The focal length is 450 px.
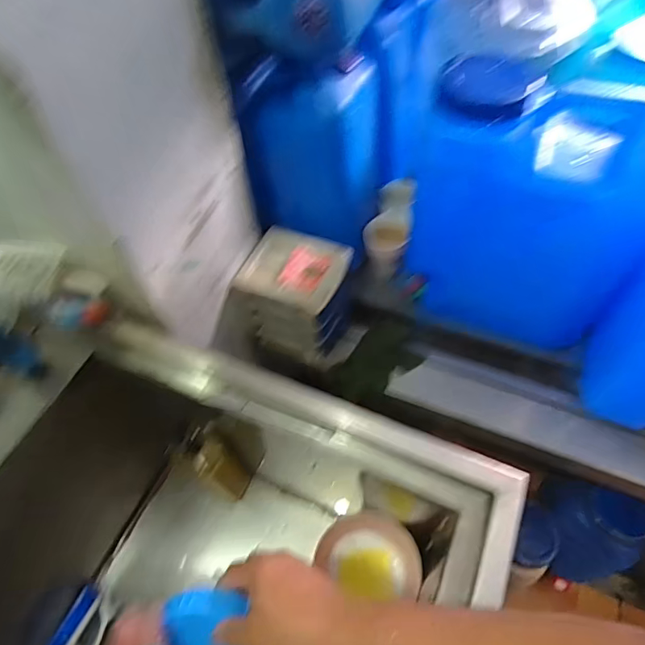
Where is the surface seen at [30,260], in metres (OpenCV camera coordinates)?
(-0.350, -0.075, 0.540)

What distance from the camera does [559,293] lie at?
75.0 cm

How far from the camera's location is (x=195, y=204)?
61.6 cm

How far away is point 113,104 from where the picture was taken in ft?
1.547

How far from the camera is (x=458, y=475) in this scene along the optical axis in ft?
1.568

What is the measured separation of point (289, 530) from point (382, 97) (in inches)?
31.18

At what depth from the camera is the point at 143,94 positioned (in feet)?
1.645

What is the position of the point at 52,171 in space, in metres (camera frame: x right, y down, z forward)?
(-0.245, -0.138, 0.410)

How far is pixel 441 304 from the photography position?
0.832 m

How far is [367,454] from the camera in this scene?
523mm

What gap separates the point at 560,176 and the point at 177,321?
0.542m

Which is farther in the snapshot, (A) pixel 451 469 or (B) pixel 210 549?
(B) pixel 210 549

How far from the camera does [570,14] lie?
764mm

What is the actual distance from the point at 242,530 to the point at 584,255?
737 millimetres

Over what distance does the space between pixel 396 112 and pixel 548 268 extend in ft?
1.403

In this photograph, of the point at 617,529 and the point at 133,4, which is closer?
the point at 133,4

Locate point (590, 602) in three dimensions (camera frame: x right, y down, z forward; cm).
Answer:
(71.5, 74.7, 120.3)

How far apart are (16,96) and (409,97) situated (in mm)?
726

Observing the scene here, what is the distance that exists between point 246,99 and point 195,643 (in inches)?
28.64

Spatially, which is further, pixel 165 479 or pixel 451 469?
pixel 165 479

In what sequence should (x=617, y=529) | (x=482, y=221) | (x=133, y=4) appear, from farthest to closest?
(x=617, y=529)
(x=482, y=221)
(x=133, y=4)

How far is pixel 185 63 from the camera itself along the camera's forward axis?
0.529 m

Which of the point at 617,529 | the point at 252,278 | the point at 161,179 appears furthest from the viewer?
the point at 617,529
